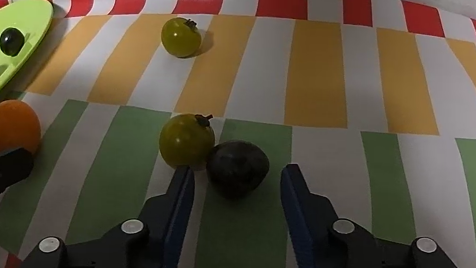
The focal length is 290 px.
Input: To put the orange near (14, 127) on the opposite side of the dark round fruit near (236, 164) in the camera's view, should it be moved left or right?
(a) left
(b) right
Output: (b)
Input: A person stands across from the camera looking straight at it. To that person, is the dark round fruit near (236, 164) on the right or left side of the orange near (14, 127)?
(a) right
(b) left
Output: (b)
